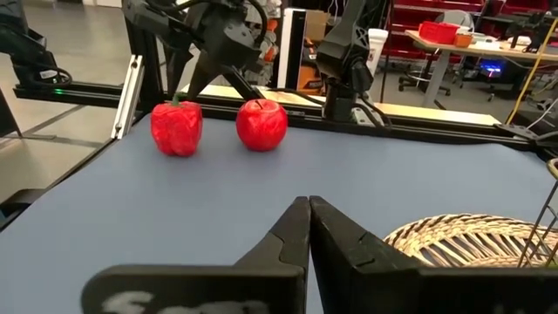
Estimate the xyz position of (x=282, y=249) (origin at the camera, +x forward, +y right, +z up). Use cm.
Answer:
(6.4, 0.1, -2.0)

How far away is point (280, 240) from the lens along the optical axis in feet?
0.226

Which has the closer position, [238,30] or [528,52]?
[238,30]

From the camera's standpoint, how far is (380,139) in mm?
511

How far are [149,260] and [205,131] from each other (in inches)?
10.61

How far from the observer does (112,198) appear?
1.094 feet

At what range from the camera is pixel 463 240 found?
0.310m

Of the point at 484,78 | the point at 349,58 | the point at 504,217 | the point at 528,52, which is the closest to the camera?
the point at 504,217

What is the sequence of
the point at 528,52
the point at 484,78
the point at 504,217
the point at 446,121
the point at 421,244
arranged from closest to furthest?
the point at 421,244
the point at 504,217
the point at 446,121
the point at 528,52
the point at 484,78

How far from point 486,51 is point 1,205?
101.02 inches

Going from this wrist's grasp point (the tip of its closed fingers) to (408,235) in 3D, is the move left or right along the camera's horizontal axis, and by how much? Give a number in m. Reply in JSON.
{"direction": "right", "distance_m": 0.130}

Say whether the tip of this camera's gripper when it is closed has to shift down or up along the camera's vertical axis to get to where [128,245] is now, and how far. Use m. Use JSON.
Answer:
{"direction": "down", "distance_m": 0.067}

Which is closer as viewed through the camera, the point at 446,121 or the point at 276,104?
the point at 276,104

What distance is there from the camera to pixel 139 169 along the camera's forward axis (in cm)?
38.6

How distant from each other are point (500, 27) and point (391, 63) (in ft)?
4.232

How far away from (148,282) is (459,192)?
0.446 metres

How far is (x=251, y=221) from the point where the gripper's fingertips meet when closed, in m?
0.220

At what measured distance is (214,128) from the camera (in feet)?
1.657

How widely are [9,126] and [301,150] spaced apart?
2500 mm

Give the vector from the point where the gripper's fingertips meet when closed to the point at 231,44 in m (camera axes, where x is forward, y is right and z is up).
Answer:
(0.200, -0.064, 0.145)

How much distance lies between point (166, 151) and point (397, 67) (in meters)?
4.040

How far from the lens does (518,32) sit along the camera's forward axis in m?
2.091

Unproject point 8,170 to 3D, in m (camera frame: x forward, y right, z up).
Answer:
(1.654, -1.607, -0.066)

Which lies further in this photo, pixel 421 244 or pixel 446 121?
pixel 446 121

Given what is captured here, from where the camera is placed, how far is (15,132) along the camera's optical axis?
203.3 centimetres

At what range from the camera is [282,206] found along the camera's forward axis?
344 mm

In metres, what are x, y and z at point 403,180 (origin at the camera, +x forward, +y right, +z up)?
(0.408, 0.178, -0.030)
